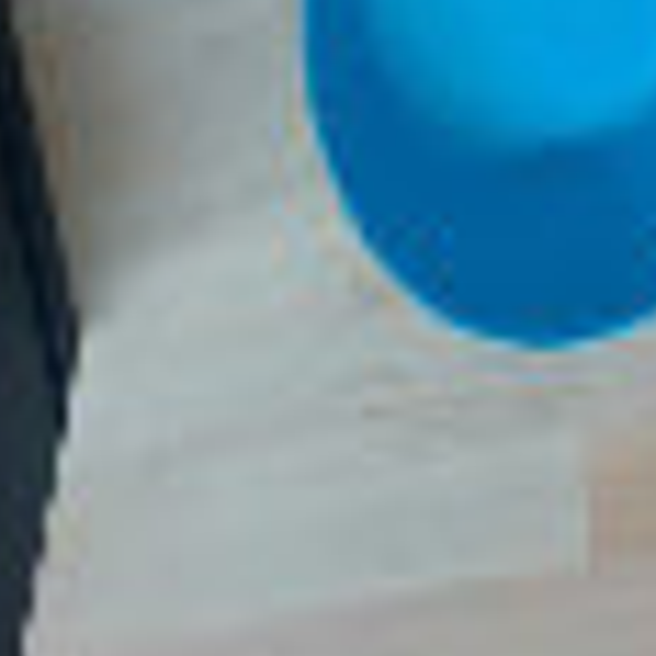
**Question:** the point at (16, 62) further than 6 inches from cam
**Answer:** Yes

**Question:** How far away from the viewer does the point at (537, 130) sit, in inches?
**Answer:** 13.7 inches

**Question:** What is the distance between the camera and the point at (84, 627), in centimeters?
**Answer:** 41.4 centimeters

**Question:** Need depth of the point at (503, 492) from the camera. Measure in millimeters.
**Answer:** 399 millimeters

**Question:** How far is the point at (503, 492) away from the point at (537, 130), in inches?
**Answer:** 3.5 inches

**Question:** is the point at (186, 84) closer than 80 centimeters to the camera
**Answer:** Yes

